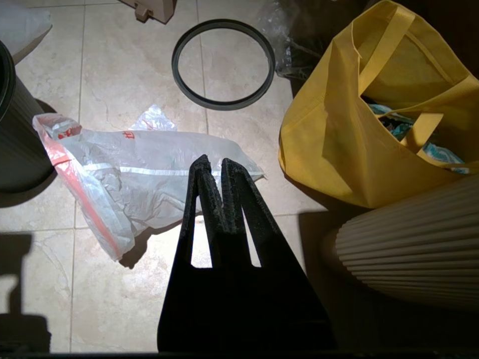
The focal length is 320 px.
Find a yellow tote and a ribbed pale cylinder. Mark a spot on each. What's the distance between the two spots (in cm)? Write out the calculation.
Yellow tote: at (389, 61), depth ≈ 47.0 cm
Ribbed pale cylinder: at (425, 248), depth ≈ 37.2 cm
Offset in the image plane ≈ 25.8 cm
Depth offset = 47.0 - 37.2 = 9.8 cm
Distance = √(offset in the image plane² + depth offset²) = √(25.8² + 9.8²) = 27.6 cm
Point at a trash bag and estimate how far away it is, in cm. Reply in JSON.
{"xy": [121, 168], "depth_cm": 52.6}
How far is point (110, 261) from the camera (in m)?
0.676
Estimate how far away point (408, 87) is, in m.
0.484
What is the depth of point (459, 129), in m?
0.500
